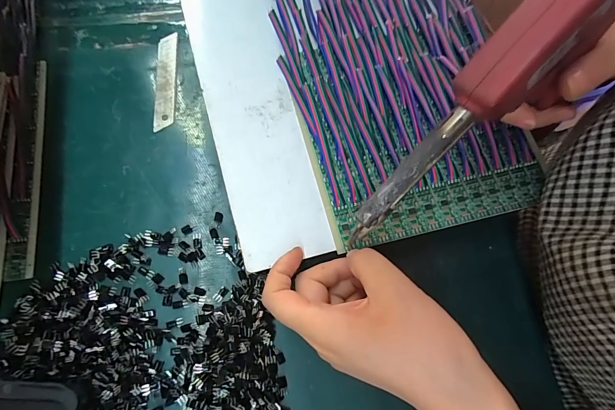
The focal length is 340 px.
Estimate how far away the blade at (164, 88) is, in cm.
30.4
